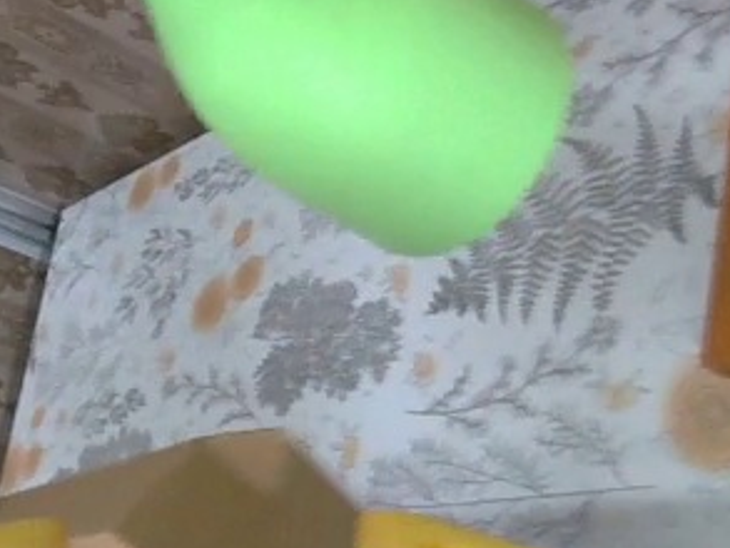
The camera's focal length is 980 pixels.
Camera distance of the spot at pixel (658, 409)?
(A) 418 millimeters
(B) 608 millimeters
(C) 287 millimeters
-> (A) 418 millimeters
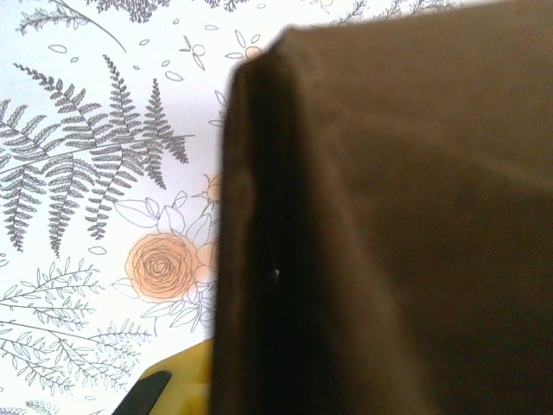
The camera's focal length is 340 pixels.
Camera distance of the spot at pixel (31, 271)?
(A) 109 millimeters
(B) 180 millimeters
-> (B) 180 millimeters
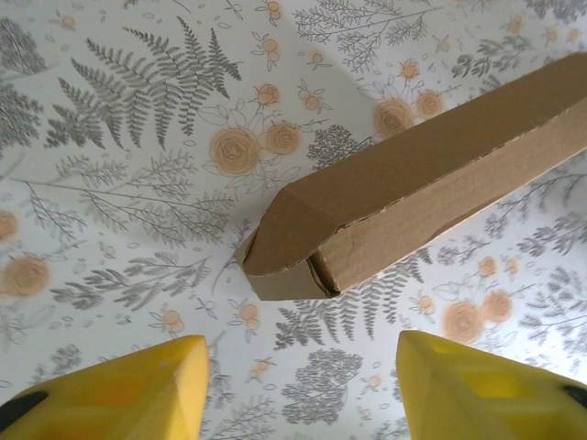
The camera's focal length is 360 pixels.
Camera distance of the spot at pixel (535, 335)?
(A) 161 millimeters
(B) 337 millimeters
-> (B) 337 millimeters
